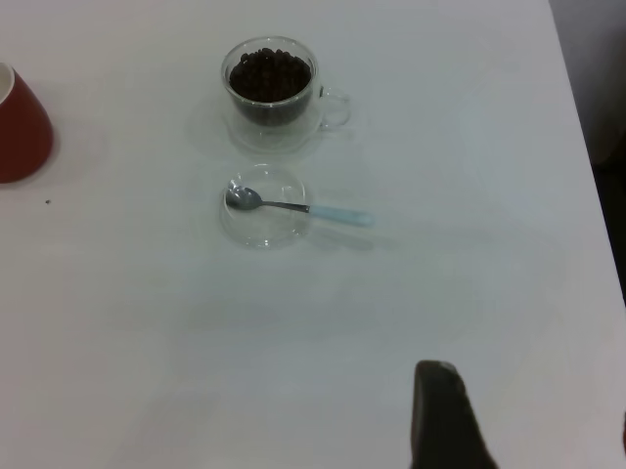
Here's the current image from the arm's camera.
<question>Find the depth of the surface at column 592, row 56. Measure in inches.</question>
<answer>Maybe 36.1 inches.</answer>
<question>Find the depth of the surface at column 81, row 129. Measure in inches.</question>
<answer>Maybe 23.3 inches.</answer>
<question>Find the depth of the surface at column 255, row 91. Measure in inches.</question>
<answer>Maybe 21.3 inches.</answer>
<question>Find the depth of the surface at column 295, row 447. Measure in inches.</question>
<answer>Maybe 17.6 inches.</answer>
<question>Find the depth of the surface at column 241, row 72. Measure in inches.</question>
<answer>Maybe 21.3 inches.</answer>
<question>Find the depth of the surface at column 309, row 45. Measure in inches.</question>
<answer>Maybe 25.7 inches.</answer>
